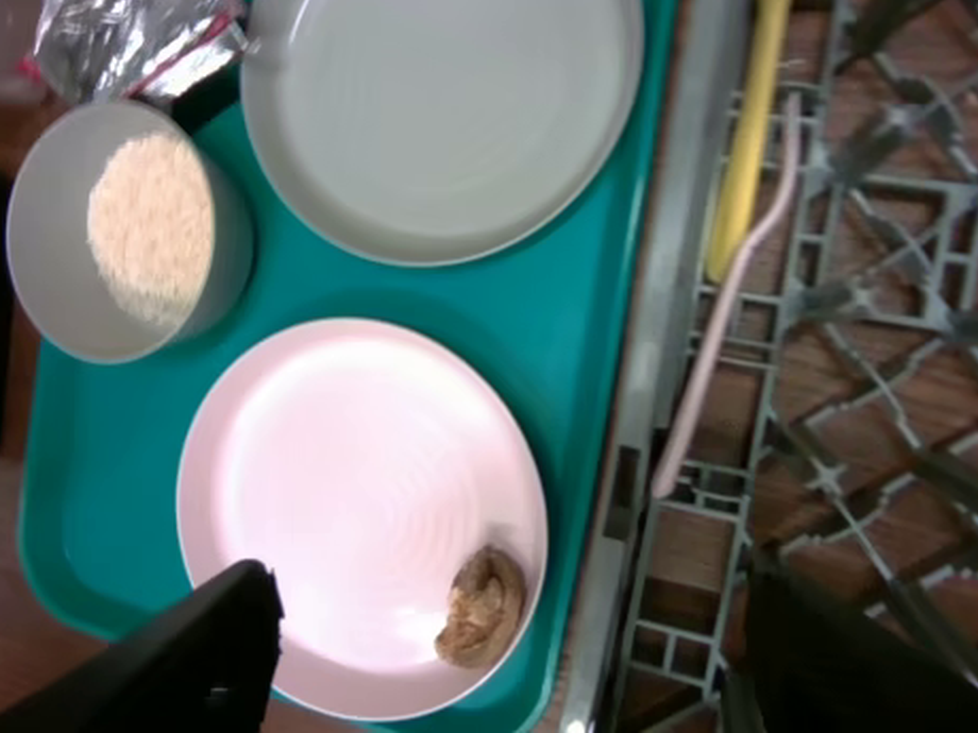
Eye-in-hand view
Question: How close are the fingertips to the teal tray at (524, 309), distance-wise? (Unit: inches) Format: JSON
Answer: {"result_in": 8.8}

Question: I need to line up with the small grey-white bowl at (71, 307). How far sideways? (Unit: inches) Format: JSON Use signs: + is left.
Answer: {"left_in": 8.7}

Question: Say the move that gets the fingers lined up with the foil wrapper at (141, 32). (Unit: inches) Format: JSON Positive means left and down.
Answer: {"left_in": 6.6, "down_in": -2.8}

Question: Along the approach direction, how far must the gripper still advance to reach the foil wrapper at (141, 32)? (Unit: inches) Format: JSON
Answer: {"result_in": 10.5}

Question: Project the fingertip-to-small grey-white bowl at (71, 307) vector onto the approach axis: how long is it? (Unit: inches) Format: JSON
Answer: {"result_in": 9.7}

